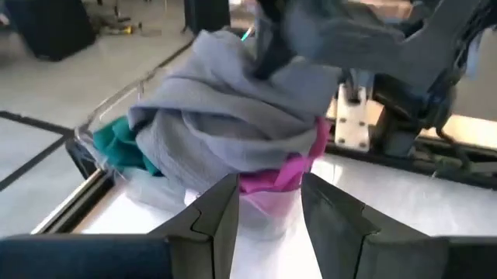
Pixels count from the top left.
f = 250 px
Which direction should the gripper move sideways to line up with the cloth at 223,122?
A. right
B. left
B. left

Keeping the gripper fixed, which way in the image must the dark green towel at 114,139 be moved to line up with it: left or right?
A. right
B. left
A. right

